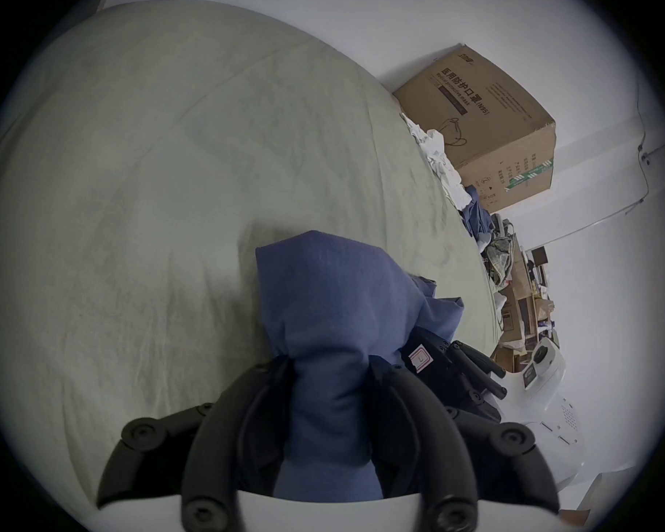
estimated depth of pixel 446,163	53cm
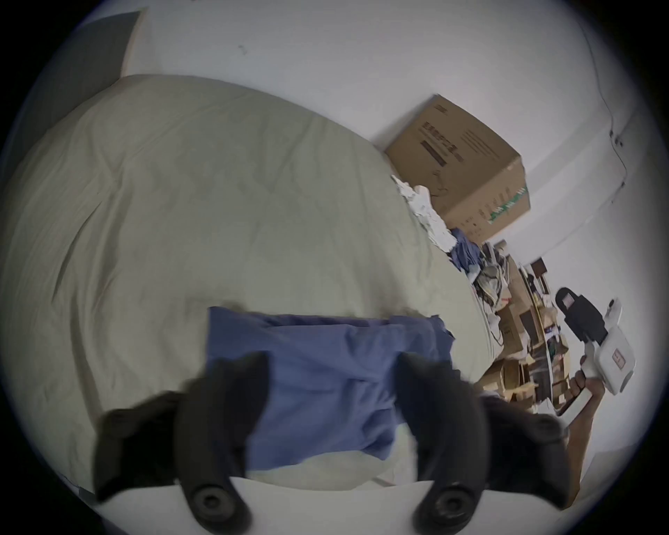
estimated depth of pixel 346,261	34cm
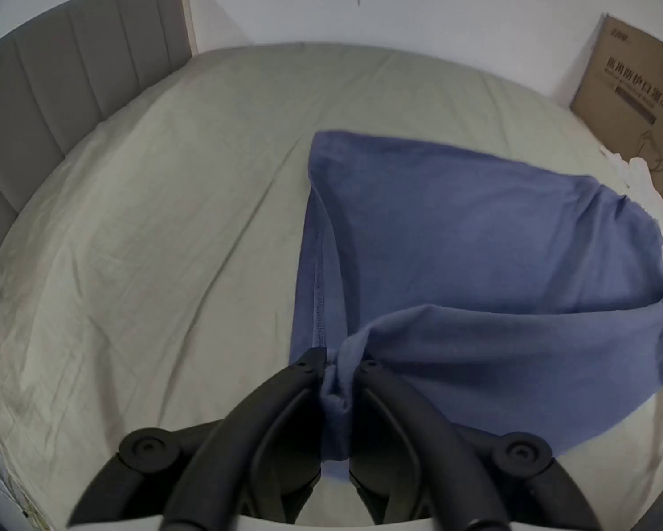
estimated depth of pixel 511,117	37cm
